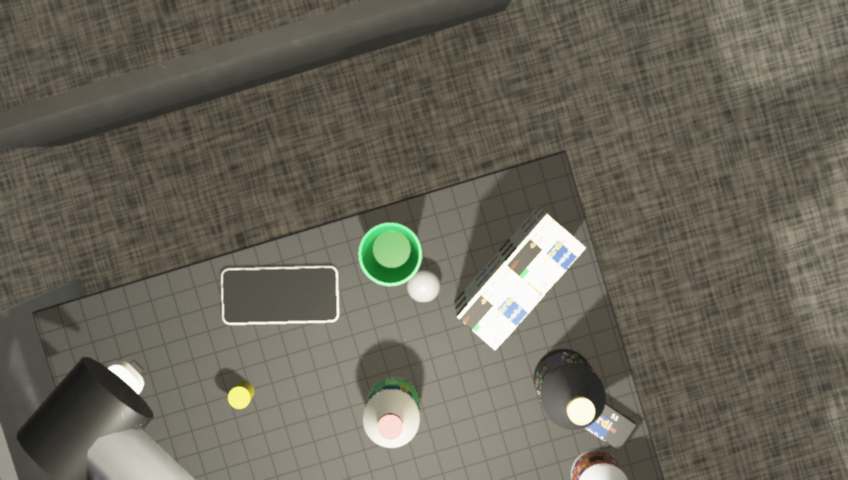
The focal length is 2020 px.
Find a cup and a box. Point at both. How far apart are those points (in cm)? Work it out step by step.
Cup: pixel (390, 254), depth ≈ 255.9 cm
Box: pixel (612, 427), depth ≈ 254.7 cm
Gap in the image plane ≈ 35.5 cm
Depth gap = 255.9 − 254.7 = 1.2 cm
Distance = √(gap in the image plane² + depth gap²) = √(35.5² + 1.2²) = 35.5 cm
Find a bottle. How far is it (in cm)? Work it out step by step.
Position in the image: (569, 389)
Edges: (541, 402), (597, 375)
Apparent span = √((597 − 541)² + (402 − 375)²) = 62 px
Physical span ≈ 7.3 cm
Depth = focal length × physical span ÷ apparent span = 2020 × 7.3 ÷ 62 = 237.8 cm
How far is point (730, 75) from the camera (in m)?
3.183
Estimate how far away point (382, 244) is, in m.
2.558
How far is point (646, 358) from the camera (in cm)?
320.8
